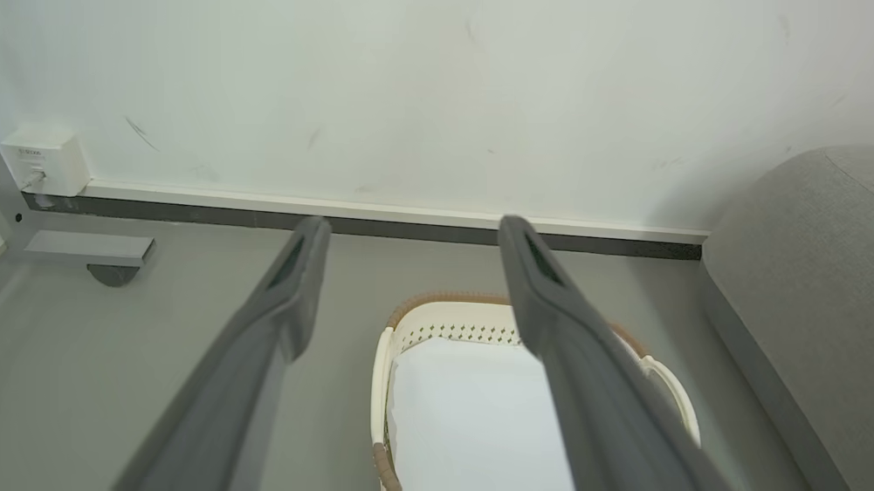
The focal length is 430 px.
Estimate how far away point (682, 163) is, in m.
0.692
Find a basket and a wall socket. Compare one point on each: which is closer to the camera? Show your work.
Basket: pixel (435, 315), depth ≈ 50.7 cm
Wall socket: pixel (43, 153), depth ≈ 61.6 cm
Compare the depths: 50.7 < 61.6
Closer: basket
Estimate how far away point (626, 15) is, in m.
0.549
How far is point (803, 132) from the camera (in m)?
0.656
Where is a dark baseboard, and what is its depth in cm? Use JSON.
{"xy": [117, 208], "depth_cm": 72.4}
